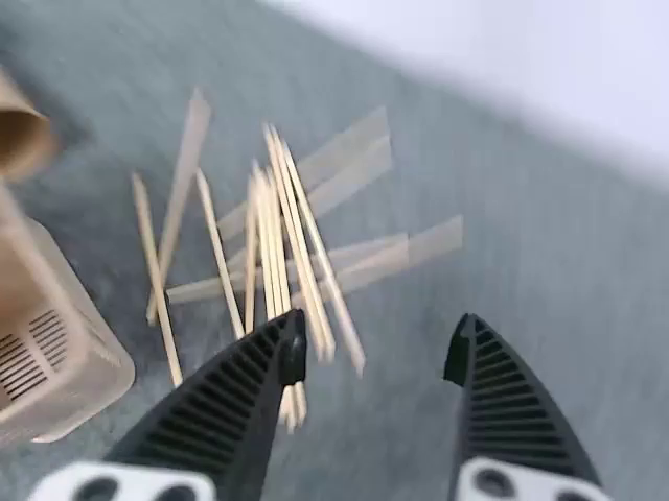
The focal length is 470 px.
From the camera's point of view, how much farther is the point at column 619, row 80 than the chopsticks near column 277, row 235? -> 3.4 inches
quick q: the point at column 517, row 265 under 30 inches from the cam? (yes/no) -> yes
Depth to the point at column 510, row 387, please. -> 3.9 inches
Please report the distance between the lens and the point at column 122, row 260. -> 13.3 inches
